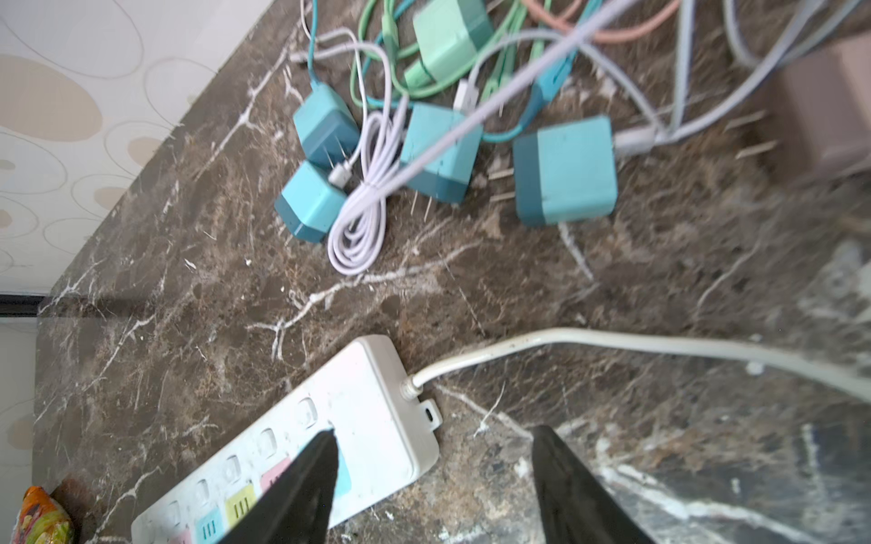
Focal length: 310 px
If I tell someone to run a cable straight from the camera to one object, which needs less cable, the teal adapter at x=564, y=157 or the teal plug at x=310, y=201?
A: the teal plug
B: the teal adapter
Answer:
B
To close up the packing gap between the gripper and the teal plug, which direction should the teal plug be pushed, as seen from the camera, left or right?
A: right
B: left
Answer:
A
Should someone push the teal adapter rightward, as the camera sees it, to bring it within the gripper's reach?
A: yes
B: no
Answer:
B
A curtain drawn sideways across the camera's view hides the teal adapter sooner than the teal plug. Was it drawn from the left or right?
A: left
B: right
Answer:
B
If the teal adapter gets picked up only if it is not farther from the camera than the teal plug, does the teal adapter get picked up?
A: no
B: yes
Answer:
B
